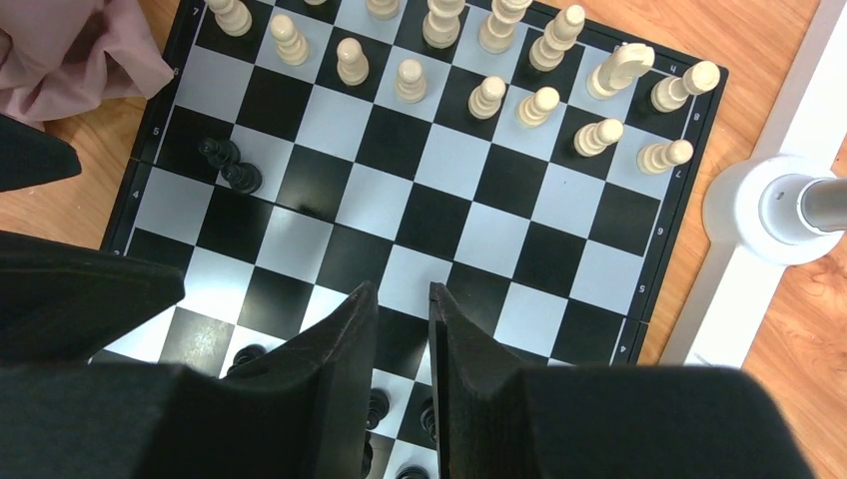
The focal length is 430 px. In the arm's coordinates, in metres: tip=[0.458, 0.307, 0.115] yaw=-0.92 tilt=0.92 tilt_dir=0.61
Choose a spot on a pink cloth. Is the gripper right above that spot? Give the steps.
Pink cloth: pixel (80, 59)
Spot straight below the gripper: (400, 283)
Offset right in the image: about -0.151 m
Offset up in the image: about 0.106 m
Image right, in the arm's axes = (cos(yaw), sin(yaw)) = (cos(-0.92), sin(-0.92)) = (0.606, -0.796)
Image up, in the arm's axes = (-sin(yaw), cos(yaw)) = (0.796, 0.606)
Move = offset right * image right + offset up * image up = -0.151 * (0.606, -0.796) + 0.106 * (0.796, 0.606) = (-0.007, 0.184) m
Target = tip + move = (0.458, 0.307) + (-0.007, 0.184) = (0.451, 0.491) m
Length of the move = sqrt((-0.007)^2 + 0.184^2) = 0.184 m
Lined up (within 0.02 m)? 0.184 >= 0.02, so no
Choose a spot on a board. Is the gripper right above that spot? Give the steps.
Board: pixel (416, 195)
Spot straight below the gripper: (400, 283)
Offset right in the image: about 0.008 m
Offset up in the image: about 0.045 m
Image right, in the arm's axes = (cos(yaw), sin(yaw)) = (cos(-0.92), sin(-0.92)) = (0.606, -0.796)
Image up, in the arm's axes = (-sin(yaw), cos(yaw)) = (0.796, 0.606)
Move = offset right * image right + offset up * image up = 0.008 * (0.606, -0.796) + 0.045 * (0.796, 0.606) = (0.041, 0.021) m
Target = tip + move = (0.458, 0.307) + (0.041, 0.021) = (0.499, 0.328) m
Length of the move = sqrt(0.041^2 + 0.021^2) = 0.046 m
Lined up (within 0.02 m)? 0.046 >= 0.02, so no
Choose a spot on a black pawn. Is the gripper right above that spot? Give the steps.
Black pawn: pixel (384, 406)
Spot straight below the gripper: (400, 283)
Offset right in the image: about -0.008 m
Offset up in the image: about -0.060 m
Image right, in the arm's axes = (cos(yaw), sin(yaw)) = (cos(-0.92), sin(-0.92)) = (0.606, -0.796)
Image up, in the arm's axes = (-sin(yaw), cos(yaw)) = (0.796, 0.606)
Move = offset right * image right + offset up * image up = -0.008 * (0.606, -0.796) + (-0.060) * (0.796, 0.606) = (-0.053, -0.030) m
Target = tip + move = (0.458, 0.307) + (-0.053, -0.030) = (0.405, 0.277) m
Length of the move = sqrt((-0.053)^2 + (-0.030)^2) = 0.061 m
Lined up (within 0.02 m)? 0.061 >= 0.02, so no
